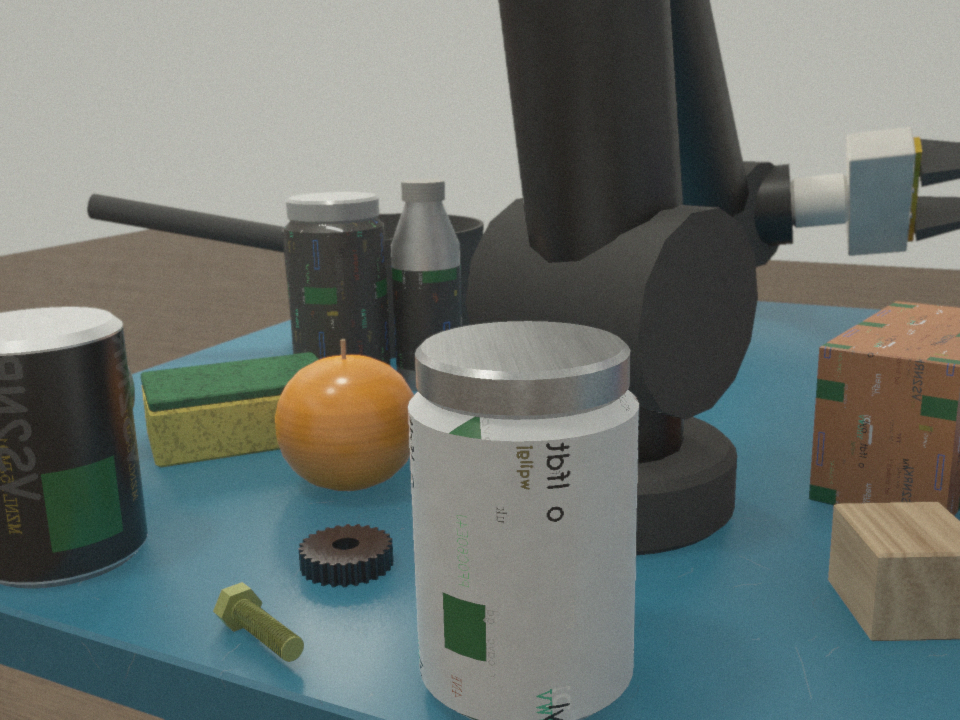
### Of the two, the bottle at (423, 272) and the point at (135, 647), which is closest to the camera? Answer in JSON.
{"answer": "point at (135, 647)"}

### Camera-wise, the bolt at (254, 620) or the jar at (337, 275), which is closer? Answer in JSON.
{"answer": "bolt"}

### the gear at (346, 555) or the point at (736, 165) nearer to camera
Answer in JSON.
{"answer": "gear at (346, 555)"}

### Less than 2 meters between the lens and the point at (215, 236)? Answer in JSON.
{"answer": true}

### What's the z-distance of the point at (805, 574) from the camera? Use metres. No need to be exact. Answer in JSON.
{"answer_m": 0.43}

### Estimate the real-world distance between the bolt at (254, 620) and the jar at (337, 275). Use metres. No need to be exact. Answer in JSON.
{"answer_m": 0.32}

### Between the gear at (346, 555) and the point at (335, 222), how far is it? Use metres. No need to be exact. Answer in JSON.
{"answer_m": 0.28}

